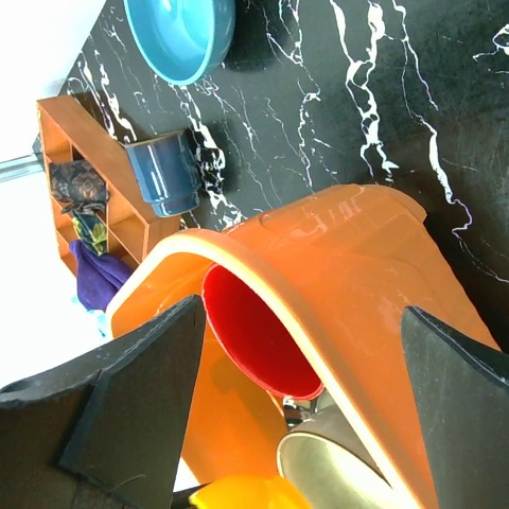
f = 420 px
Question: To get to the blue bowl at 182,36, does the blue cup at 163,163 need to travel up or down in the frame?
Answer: Up.

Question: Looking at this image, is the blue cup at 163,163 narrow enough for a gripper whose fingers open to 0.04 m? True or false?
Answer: False.

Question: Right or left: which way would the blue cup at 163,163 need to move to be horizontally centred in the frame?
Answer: Right.

